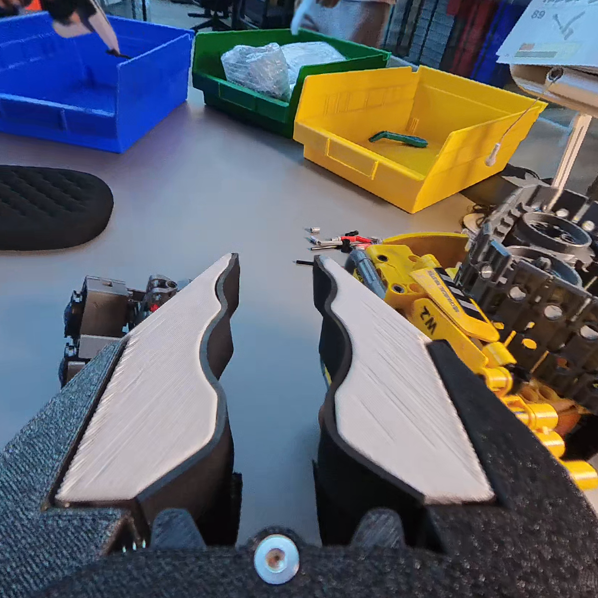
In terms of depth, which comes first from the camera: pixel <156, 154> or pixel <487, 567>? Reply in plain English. Pixel <487, 567>, I think.
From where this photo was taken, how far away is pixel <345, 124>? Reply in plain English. Somewhere near 608 mm.
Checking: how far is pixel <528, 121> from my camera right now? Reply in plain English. Roughly 576 mm.
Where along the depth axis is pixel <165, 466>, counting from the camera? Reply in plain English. 66 mm or so.
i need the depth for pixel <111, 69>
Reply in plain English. Depth: 668 mm.
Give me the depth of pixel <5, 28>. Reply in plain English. Close to 511 mm.
